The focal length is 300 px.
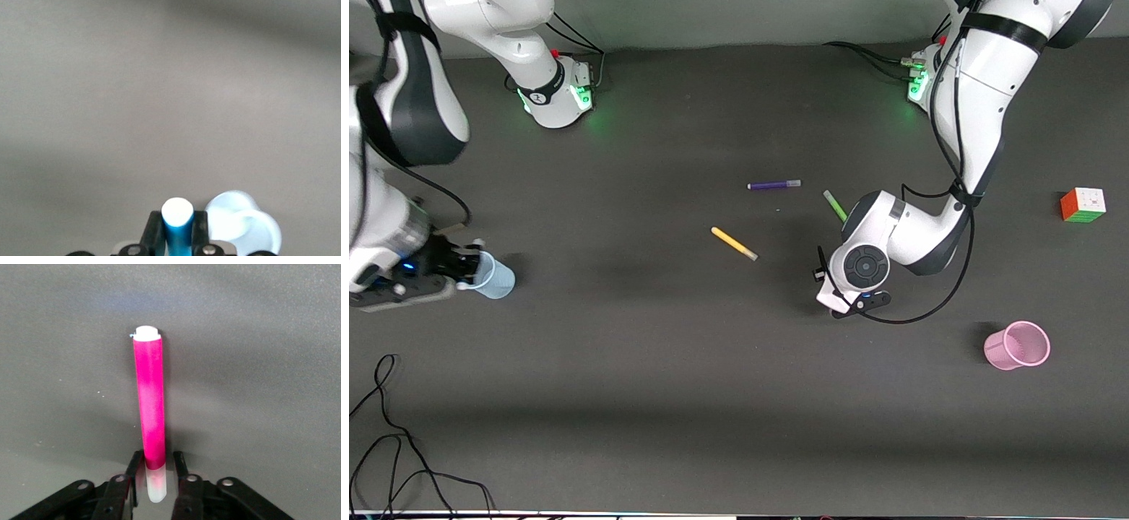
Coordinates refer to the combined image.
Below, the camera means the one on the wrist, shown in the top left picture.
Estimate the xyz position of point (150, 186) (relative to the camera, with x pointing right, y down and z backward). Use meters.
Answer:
(-0.030, 0.092, -0.473)

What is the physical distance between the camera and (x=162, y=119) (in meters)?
0.46

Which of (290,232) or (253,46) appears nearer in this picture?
(253,46)

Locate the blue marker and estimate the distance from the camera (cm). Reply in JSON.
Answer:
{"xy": [179, 249], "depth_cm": 14.9}

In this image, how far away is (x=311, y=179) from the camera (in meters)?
0.48

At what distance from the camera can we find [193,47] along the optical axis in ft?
1.48

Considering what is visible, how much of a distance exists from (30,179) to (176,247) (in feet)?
1.26

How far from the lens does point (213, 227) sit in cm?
45.2

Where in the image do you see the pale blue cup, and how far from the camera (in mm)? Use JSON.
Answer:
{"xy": [251, 228], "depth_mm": 449}

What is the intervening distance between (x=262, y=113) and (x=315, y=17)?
0.17 m

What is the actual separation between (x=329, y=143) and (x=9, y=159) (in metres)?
0.51

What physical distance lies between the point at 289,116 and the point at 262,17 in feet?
0.53

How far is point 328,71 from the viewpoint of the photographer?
46.2 cm

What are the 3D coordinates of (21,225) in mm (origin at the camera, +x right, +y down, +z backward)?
(-229, 150, -473)

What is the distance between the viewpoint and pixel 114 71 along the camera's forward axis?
17.83 inches

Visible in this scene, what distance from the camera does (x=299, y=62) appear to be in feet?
1.51

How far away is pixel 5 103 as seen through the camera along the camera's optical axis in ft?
1.49
